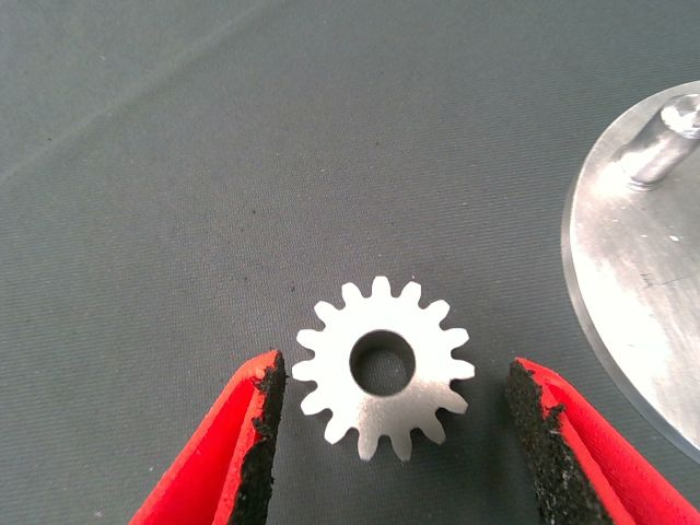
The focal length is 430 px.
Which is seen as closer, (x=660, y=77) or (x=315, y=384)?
(x=315, y=384)

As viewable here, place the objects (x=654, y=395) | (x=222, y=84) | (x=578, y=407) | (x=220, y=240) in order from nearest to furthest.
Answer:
1. (x=578, y=407)
2. (x=654, y=395)
3. (x=220, y=240)
4. (x=222, y=84)

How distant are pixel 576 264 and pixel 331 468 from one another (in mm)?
88

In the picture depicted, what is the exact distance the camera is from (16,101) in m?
0.155

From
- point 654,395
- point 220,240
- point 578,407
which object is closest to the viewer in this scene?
point 578,407

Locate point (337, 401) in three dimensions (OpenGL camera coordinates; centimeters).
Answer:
(-0.4, -2.9, -9.1)

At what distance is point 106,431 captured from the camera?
0.115 meters

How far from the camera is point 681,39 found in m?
0.155

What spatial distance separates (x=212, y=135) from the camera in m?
0.147

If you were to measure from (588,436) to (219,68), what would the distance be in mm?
162

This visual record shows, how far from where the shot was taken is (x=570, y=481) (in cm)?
7.0

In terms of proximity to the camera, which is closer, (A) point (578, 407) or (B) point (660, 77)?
(A) point (578, 407)

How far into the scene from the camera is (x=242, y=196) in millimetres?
139

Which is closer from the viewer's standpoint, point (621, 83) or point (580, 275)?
point (580, 275)

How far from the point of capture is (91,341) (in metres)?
0.124

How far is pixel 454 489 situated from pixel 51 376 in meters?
0.116

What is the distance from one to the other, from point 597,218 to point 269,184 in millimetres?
102

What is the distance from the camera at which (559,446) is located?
0.074 meters

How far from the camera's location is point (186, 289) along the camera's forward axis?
12.9 cm

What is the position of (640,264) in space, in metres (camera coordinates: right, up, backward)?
(0.081, 0.001, -0.120)

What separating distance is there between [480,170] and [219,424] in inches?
4.32

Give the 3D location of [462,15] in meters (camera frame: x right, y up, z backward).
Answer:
(0.040, 0.097, -0.163)

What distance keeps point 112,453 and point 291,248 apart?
75mm
